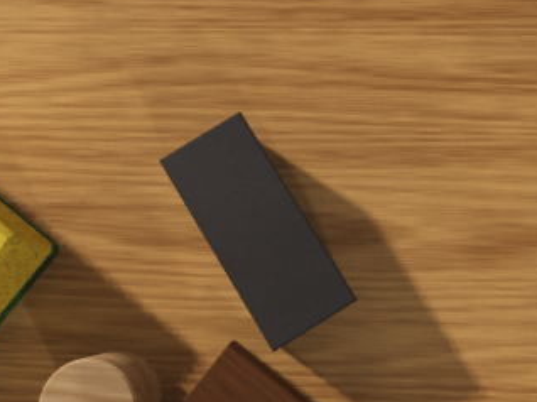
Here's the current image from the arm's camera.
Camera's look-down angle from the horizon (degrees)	81
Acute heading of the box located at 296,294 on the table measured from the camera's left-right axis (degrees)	59
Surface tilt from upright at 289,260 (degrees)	90
